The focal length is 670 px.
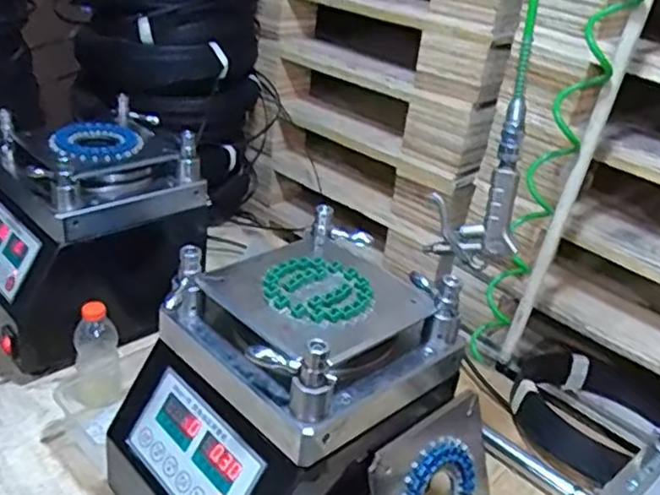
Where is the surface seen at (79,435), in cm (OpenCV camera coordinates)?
(-30.7, 23.0, 80.5)

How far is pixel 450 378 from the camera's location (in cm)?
66.9

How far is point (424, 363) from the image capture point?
62.6cm

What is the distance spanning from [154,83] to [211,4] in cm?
18.3

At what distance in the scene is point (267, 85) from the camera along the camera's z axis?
1345 mm

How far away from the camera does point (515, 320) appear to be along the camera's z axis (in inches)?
39.27

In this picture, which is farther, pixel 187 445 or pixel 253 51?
pixel 253 51

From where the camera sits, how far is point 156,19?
1.13 meters

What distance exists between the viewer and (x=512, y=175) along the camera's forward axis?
2.179 ft

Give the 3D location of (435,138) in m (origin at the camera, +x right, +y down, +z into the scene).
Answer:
(0.176, -0.183, 1.124)

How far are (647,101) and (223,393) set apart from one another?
0.87m

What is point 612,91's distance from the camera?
0.83m

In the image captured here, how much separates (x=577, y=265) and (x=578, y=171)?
310 mm

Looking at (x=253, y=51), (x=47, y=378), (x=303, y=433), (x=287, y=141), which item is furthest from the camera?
(x=287, y=141)

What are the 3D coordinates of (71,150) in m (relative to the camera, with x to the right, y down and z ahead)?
(-0.332, -0.124, 0.845)

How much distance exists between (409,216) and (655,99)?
43.8 cm

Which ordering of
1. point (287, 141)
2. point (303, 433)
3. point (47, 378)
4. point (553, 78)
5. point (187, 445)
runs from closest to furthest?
point (303, 433), point (187, 445), point (47, 378), point (553, 78), point (287, 141)

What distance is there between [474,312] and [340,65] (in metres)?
0.52

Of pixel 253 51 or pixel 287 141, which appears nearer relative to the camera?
pixel 253 51

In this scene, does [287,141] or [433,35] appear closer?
[433,35]

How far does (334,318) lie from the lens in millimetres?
595

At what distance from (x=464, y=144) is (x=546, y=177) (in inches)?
6.21

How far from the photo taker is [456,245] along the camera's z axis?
71.4 cm
